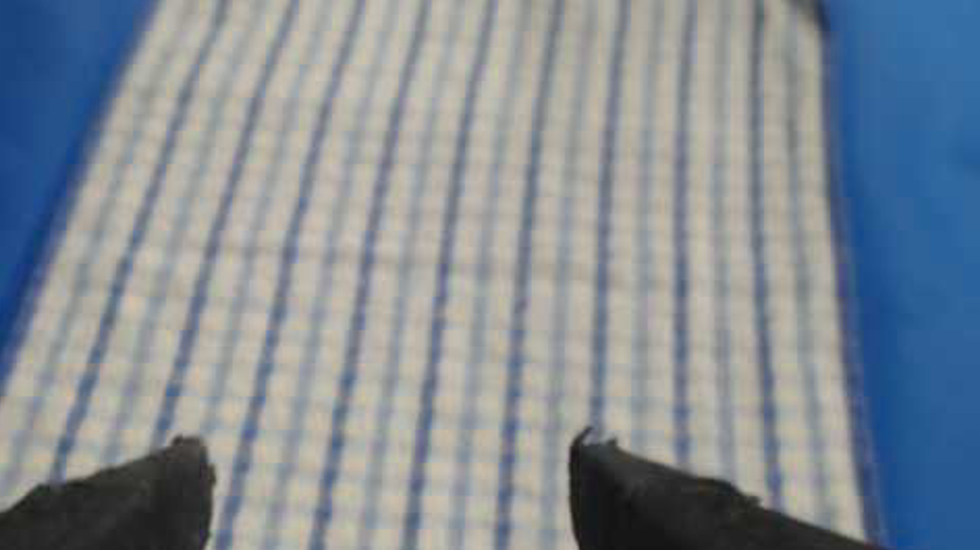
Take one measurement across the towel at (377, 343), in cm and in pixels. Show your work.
Actual span ≈ 26.8 cm
Opposite edges: (16, 322), (854, 373)
Apparent span = √((854 − 16)² + (373 − 322)²) = 840 px
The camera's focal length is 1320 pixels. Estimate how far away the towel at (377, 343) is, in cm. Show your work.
Distance = focal length × actual span / apparent span = 1320 × 26.8 / 840 = 42.1 cm
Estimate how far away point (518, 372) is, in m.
0.418
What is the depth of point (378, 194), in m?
0.468
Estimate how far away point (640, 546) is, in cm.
13.3
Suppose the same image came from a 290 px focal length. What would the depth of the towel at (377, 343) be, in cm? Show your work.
Distance = focal length × actual span / apparent span = 290 × 26.8 / 840 = 9.3 cm
